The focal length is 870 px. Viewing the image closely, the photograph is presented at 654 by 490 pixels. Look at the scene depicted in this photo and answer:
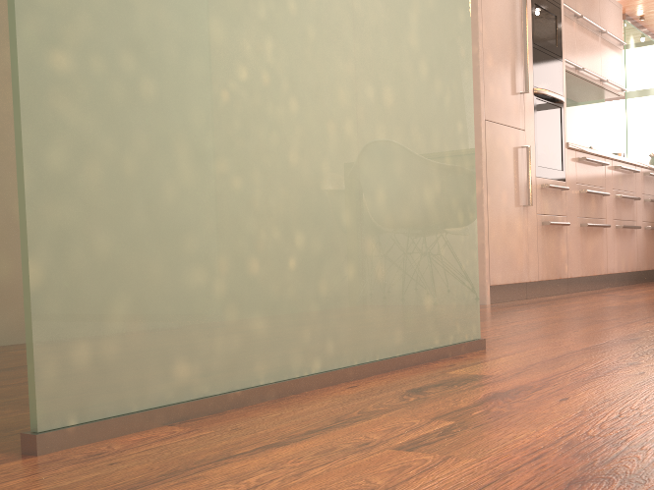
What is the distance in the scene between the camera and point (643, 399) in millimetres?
1331

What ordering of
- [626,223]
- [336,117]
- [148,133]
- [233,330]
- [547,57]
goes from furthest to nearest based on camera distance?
1. [626,223]
2. [547,57]
3. [336,117]
4. [233,330]
5. [148,133]

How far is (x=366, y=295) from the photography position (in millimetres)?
1736

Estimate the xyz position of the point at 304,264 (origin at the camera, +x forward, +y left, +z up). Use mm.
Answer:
(1571, 41, -36)

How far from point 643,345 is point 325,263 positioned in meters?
0.95

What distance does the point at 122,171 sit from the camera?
1.23 m

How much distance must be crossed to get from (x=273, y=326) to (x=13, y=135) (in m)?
1.79

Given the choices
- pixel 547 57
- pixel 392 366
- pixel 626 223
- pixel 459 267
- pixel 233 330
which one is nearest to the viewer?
pixel 233 330

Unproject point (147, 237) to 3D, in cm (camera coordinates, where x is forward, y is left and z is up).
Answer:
(126, 26, 1)

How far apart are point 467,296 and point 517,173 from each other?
8.49 feet

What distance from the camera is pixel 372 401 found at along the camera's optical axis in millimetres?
1413

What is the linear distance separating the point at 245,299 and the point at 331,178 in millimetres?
341

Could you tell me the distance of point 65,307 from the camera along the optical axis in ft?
3.74

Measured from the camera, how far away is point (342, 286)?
1.67 meters

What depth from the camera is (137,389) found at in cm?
123

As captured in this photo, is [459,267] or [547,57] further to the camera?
[547,57]

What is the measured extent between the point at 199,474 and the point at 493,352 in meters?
1.26

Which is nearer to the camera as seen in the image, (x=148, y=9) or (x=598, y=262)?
(x=148, y=9)

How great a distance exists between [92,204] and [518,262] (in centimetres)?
361

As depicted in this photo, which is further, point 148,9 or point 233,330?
point 233,330

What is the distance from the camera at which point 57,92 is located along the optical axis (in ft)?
3.77

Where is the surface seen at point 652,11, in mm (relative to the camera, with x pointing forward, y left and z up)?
(8764, -3234, 2316)

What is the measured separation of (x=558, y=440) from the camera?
3.46 feet
